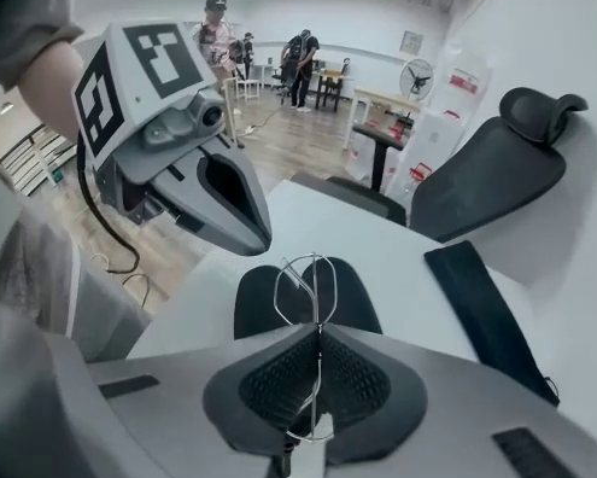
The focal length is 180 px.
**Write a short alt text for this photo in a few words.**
Two grippers over a white table, one holding wire-framed glasses

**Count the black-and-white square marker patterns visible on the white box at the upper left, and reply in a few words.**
Two marker patterns

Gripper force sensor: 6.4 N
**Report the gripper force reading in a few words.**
6.4 N

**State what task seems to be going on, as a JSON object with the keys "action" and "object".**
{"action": "handling with grippers", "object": "thin wire-framed glasses"}

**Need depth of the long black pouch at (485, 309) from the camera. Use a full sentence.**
Along the camera's viewing axis, the long black pouch at (485, 309) is 18.5 centimeters out.

